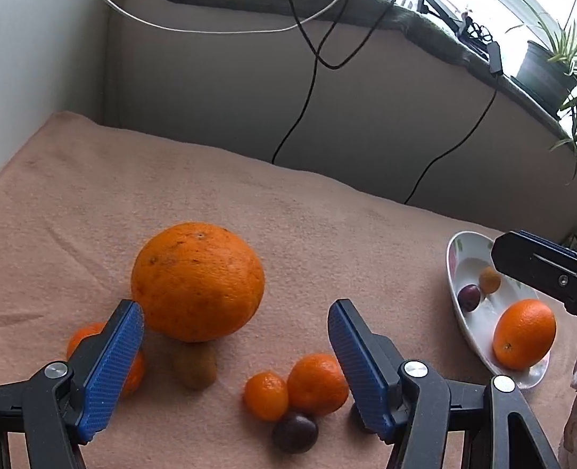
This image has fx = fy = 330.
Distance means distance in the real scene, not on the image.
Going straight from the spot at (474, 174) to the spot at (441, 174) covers 79 mm.
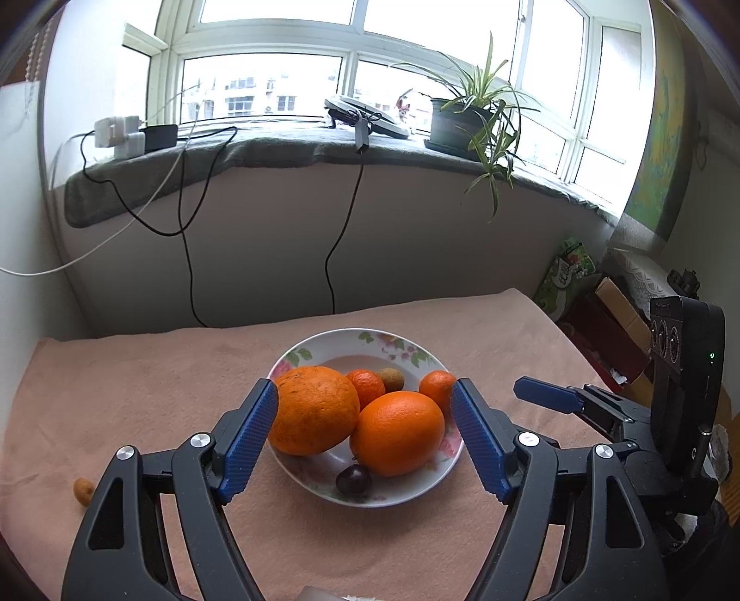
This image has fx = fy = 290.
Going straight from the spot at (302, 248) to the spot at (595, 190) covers 2060 mm.
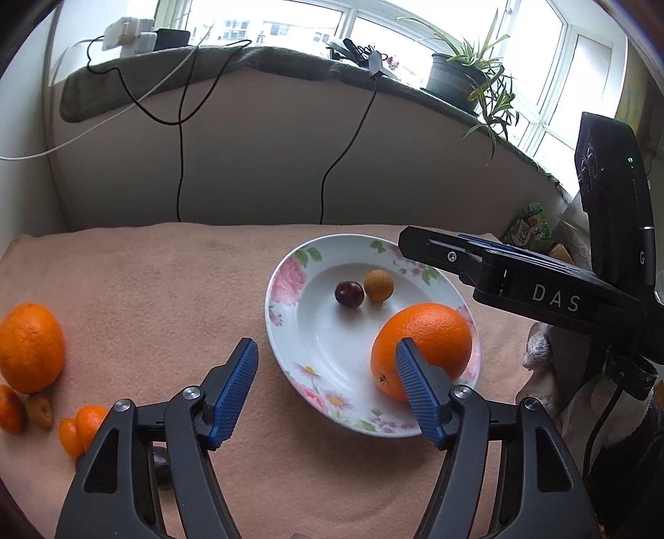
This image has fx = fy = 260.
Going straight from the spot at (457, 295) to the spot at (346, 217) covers 295 mm.
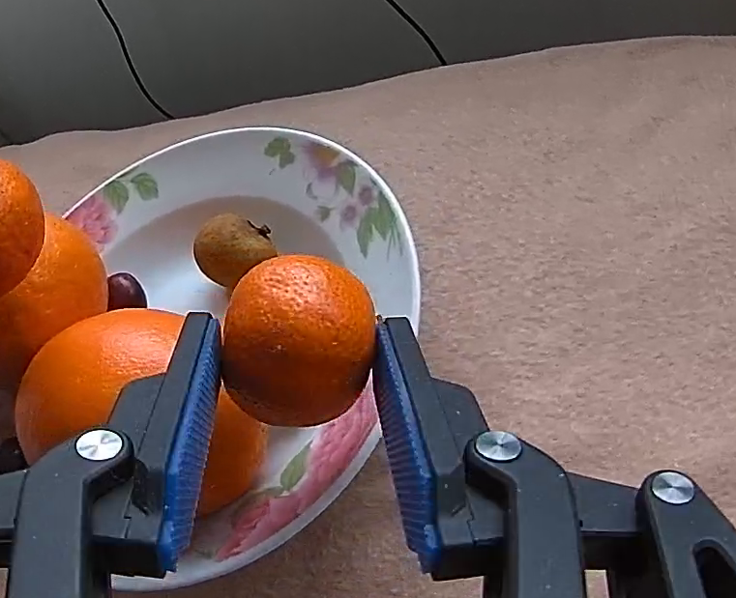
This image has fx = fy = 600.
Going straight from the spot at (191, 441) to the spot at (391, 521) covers 93 mm.
